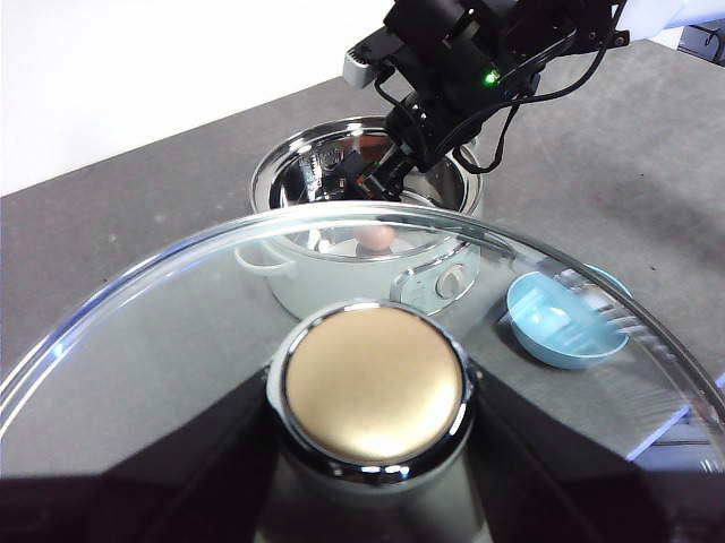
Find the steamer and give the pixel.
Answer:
(374, 284)

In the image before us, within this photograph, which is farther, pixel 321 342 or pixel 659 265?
pixel 659 265

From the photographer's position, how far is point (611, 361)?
0.494 meters

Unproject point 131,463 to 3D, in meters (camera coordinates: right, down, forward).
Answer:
(-0.038, 0.031, 0.083)

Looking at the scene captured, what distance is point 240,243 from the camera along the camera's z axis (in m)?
0.197

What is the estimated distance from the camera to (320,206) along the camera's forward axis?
19.9 centimetres

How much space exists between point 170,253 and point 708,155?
0.790 metres

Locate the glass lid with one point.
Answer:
(171, 329)

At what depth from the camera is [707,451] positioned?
15.7 centimetres

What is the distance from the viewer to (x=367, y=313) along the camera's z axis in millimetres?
109

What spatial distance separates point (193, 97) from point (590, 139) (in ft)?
2.065

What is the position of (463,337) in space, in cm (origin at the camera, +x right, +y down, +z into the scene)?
(9.6, 6.8, 53.0)

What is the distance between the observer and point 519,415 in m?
0.098

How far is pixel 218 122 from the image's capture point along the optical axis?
88.0 cm

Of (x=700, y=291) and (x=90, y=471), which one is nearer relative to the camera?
(x=90, y=471)

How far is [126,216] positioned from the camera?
72.4 cm

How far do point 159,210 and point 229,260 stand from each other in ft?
1.915

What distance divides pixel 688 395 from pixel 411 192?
48.6cm

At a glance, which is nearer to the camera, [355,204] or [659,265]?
[355,204]
